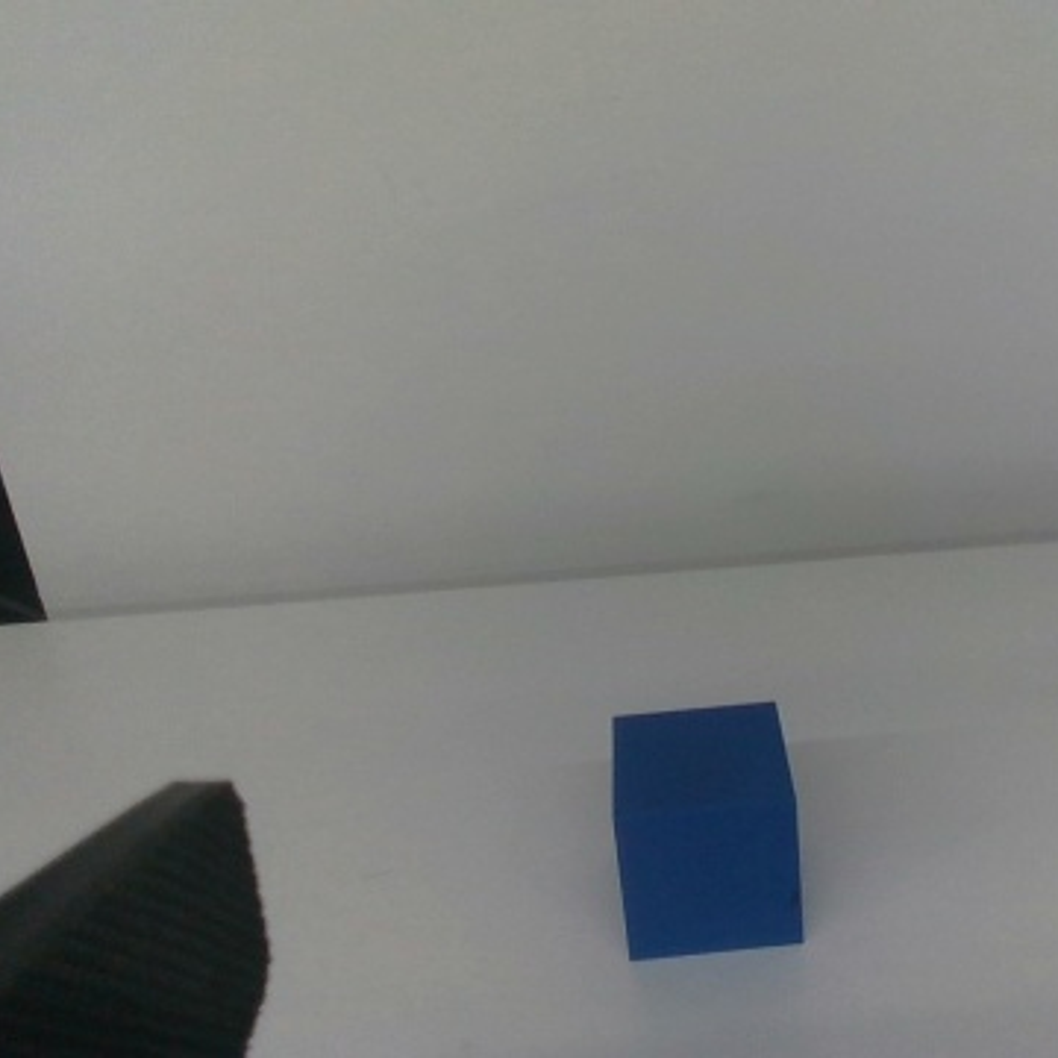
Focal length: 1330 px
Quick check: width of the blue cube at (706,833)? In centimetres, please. The blue cube at (706,833) is approximately 4.7cm in width.
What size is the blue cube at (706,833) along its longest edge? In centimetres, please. The estimated length of the blue cube at (706,833) is 6.8cm.
